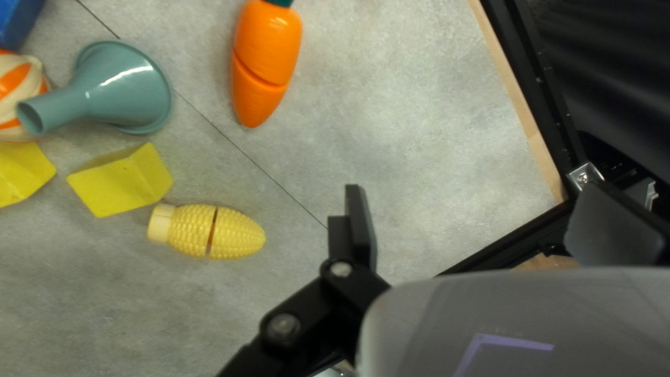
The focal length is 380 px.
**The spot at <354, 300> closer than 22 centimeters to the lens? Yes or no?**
Yes

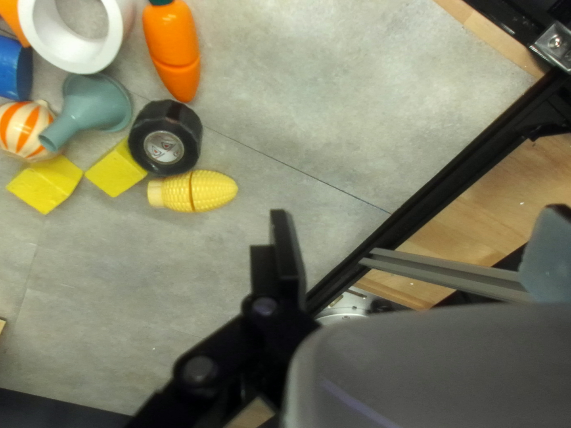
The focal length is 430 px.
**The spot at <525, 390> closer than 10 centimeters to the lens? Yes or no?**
Yes

